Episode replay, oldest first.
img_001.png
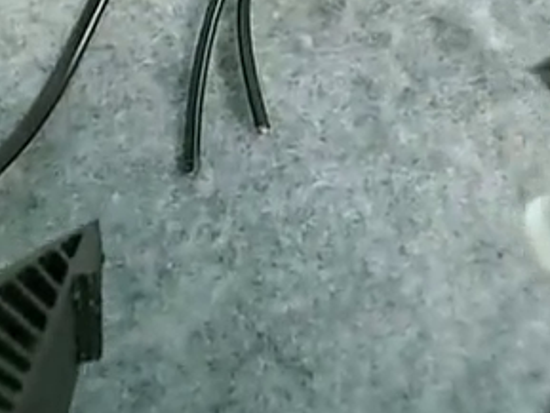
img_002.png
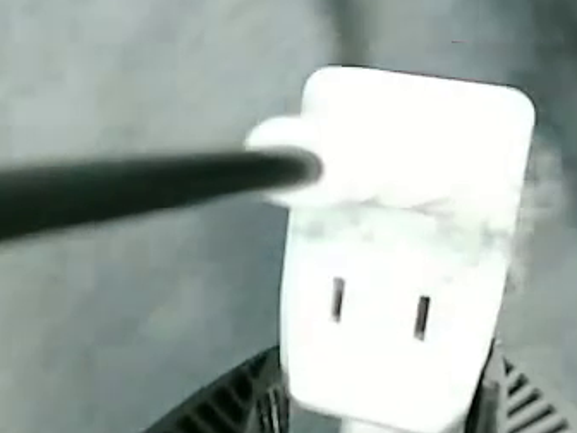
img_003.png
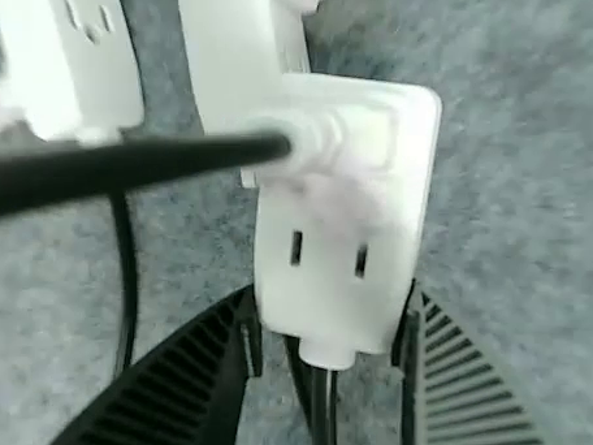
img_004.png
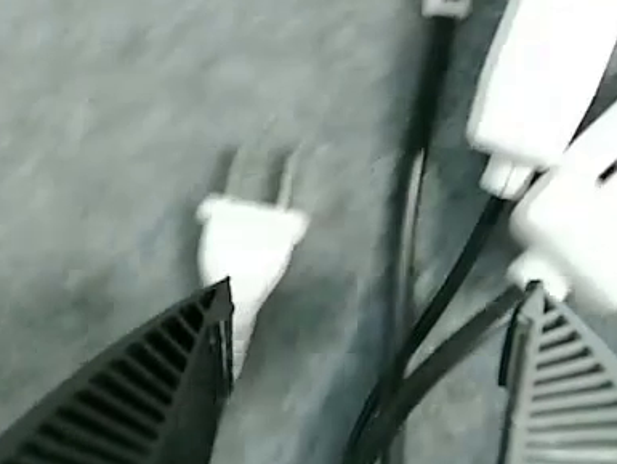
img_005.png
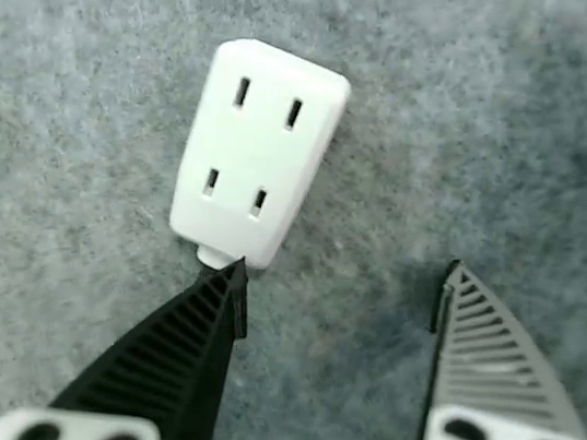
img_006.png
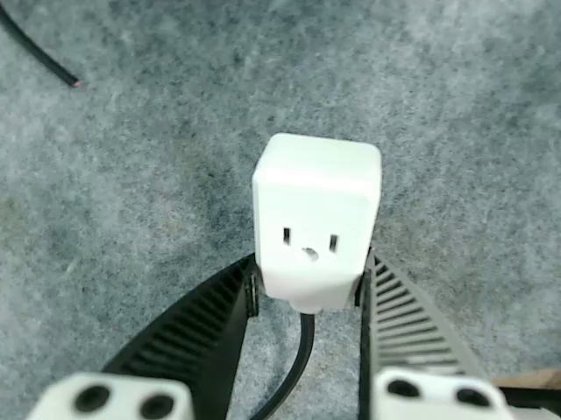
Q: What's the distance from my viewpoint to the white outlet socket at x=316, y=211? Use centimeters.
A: Estimated at 10.4 centimetres.
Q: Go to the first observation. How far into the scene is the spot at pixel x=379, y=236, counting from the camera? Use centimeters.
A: Somewhere near 19.8 centimetres.
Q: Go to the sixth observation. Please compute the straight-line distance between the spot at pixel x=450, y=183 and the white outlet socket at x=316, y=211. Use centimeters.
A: approx 6.8 centimetres
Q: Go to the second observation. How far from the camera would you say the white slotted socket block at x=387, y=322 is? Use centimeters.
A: The camera is 11.4 centimetres from the white slotted socket block at x=387, y=322.
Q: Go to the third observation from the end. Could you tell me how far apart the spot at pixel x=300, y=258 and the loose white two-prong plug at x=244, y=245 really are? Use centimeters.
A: ~1.7 centimetres
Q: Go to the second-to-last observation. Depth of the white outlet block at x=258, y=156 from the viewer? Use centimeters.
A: The camera is 11.1 centimetres from the white outlet block at x=258, y=156.
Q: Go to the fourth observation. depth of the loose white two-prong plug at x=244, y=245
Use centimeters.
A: Looks like 15.9 centimetres.
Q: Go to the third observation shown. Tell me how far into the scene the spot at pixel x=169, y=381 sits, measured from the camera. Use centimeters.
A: About 9.9 centimetres.
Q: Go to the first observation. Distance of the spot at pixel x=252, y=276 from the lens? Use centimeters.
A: I'd estimate 19.6 centimetres.
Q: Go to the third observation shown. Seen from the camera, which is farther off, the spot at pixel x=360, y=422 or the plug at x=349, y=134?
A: The spot at pixel x=360, y=422 is further away.
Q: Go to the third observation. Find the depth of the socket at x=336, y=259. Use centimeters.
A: The camera is 11.5 centimetres from the socket at x=336, y=259.
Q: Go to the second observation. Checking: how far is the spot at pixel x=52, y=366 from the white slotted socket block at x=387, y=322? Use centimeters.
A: That's roughly 11.8 centimetres.
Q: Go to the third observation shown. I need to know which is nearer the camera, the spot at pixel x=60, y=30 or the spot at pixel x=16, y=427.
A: The spot at pixel x=60, y=30 sits closer.
